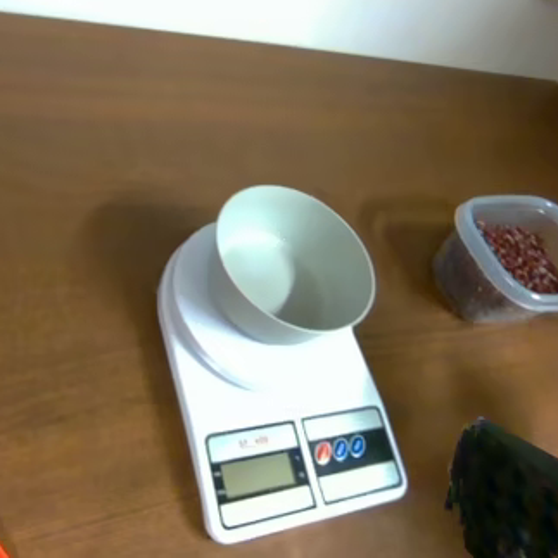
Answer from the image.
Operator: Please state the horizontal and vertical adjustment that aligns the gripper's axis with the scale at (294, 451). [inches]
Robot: Right: 2.4 inches, then down: 8.3 inches.
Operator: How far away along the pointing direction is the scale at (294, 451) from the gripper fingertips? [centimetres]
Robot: Roughly 20.3 centimetres.
